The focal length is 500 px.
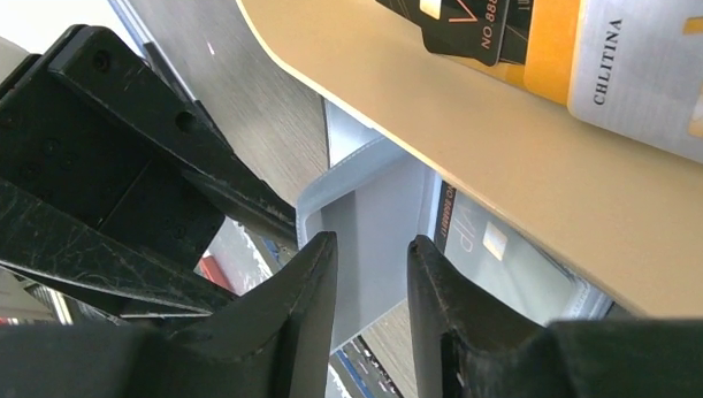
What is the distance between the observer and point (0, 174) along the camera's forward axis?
16.1 centimetres

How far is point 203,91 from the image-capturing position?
45.3 centimetres

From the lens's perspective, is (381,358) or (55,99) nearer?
(55,99)

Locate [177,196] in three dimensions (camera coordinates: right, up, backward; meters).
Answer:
(-0.070, 0.001, -0.205)

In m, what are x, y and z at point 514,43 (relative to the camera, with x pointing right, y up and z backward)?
(0.038, 0.036, -0.113)

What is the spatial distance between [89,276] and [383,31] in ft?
0.388

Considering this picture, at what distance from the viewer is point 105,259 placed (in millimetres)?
162

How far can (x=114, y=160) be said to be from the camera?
18.5cm

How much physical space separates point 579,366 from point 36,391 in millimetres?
34

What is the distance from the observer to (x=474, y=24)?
0.121 m

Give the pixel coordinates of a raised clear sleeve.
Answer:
(375,188)

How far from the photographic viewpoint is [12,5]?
0.642 m

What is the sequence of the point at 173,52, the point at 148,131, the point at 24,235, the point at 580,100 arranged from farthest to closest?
the point at 173,52
the point at 148,131
the point at 24,235
the point at 580,100

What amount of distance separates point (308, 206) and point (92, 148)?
0.288 ft

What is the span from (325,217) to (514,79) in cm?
6.7

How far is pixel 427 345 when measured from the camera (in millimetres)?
88

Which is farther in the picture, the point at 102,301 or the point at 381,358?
the point at 381,358

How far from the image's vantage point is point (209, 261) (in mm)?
883

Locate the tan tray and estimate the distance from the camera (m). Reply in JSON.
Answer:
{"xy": [358, 84], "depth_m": 0.133}
